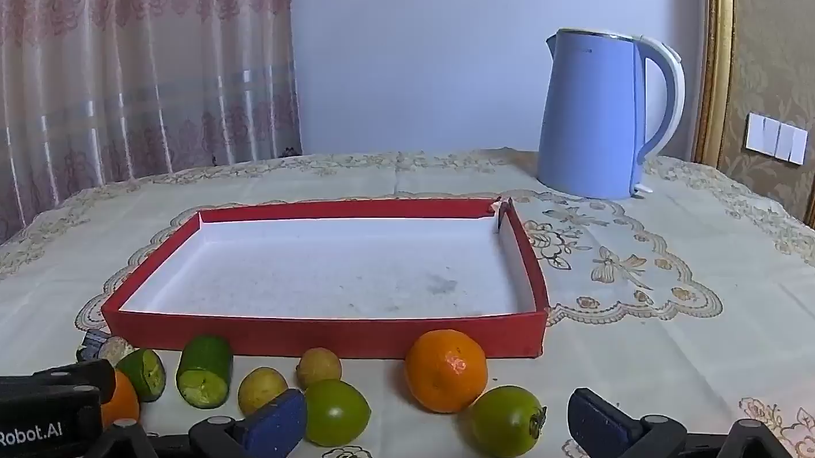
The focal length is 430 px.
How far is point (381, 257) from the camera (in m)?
0.373
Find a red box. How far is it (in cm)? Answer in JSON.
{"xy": [347, 277], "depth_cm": 34.5}
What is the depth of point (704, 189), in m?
0.617
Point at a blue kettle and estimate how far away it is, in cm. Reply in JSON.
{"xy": [593, 147], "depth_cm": 51.5}
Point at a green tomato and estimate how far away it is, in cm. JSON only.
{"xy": [338, 410], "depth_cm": 19.5}
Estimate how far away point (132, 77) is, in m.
0.770
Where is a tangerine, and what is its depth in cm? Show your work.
Position in the image: (443, 366)
Opposite edges: (446, 329), (446, 412)
Apparent size = 412 - 329 = 83 px
Real size ≈ 4.3 cm
Depth = focal length × real size / apparent size = 430 × 4.3 / 83 = 22.3 cm
